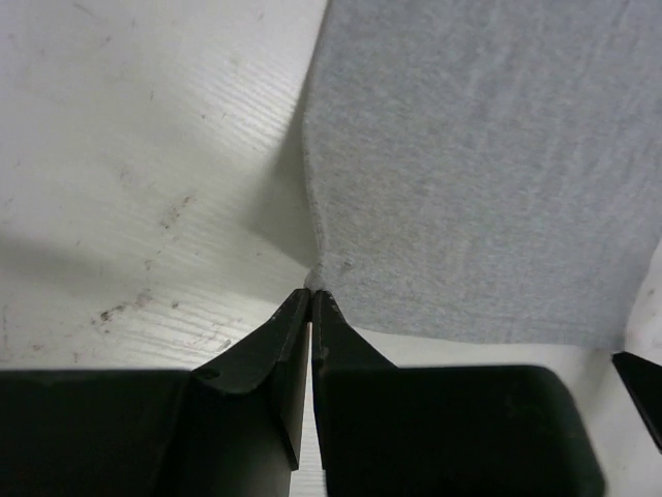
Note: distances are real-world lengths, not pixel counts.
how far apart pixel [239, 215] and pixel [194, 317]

around 4.9 cm

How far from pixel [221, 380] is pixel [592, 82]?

around 30.2 cm

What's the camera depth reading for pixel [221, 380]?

around 6.9 cm

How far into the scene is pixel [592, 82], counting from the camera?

around 25.9 cm

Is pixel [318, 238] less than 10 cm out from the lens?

no

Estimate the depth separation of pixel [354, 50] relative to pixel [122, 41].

around 3.9 cm

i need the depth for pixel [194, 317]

around 17.6 cm

